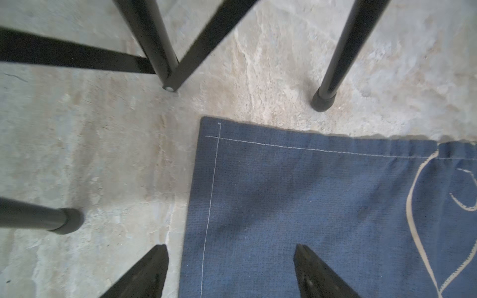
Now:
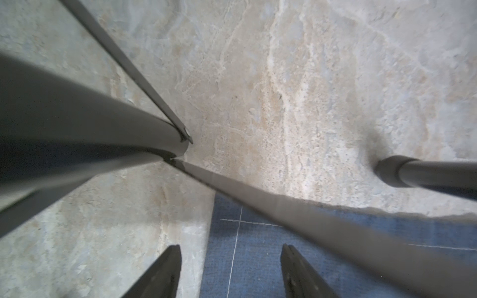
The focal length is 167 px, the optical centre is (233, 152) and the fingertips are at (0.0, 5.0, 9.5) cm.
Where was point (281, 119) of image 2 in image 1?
[245, 69]
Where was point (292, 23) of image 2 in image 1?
[249, 11]
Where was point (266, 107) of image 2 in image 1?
[235, 62]
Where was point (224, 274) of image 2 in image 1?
[208, 179]
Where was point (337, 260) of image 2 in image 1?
[290, 166]
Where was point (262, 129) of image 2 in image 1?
[232, 76]
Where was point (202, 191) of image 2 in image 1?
[191, 118]
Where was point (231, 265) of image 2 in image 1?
[213, 172]
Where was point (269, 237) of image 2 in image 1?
[241, 149]
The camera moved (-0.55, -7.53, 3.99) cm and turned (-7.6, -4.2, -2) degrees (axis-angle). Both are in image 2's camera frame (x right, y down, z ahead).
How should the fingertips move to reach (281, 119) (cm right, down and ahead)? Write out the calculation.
Match in image 1: (245, 69)
Lens distortion: small
Without the rotation = (245, 69) rotated by (7.6, 4.2, 2) degrees = (262, 39)
Disparity in y = 39 − 119 = -80 px
Pixels from centre = 39 − 152 = -113 px
Depth = (focal length × move down − pixels from centre × move ahead) / disparity = (167 × (-7.53) − (-113) × 3.99) / (-80) = (-1257.51 − (-450.87)) / (-80) = -806.64 / (-80) = 10.1 cm
Right of the camera = (x − centre x) × depth / focal length = (281 − 233) × 10.1 / 167 = 2.9 cm
Down from the camera = (y − centre y) × depth / focal length = (119 − 152) × 10.1 / 167 = -2.0 cm
From the fingertips = (right, down, depth) − fingertips = (2.9, -2.0, 10.1) − (0.0, 5.0, 9.5) = (2.9, -7.0, 0.6) cm
Between the fingers? no
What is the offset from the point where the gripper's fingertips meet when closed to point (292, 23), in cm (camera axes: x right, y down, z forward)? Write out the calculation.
Match in image 1: (249, 11)
Lens distortion: small, but non-square pixels can throw off triangulation
Depth ≈ 10.7 cm
Right of the camera ≈ 3.8 cm
Down from the camera ≈ -7.8 cm
From the fingertips = (right, down, depth) − fingertips = (3.8, -7.8, 10.7) − (0.0, 5.0, 9.5) = (3.8, -12.8, 1.2) cm
Between the fingers? no
